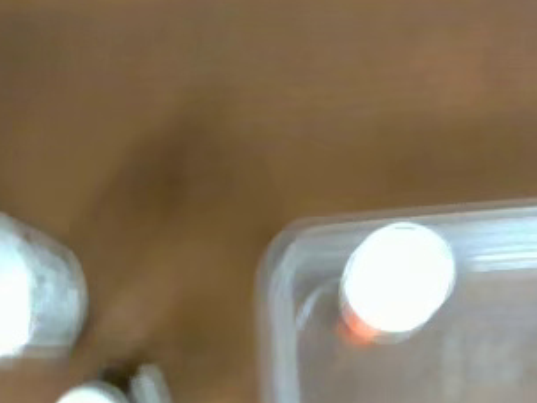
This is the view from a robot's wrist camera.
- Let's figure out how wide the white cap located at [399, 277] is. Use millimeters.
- The estimated width of the white cap located at [399, 277] is 42 millimetres.
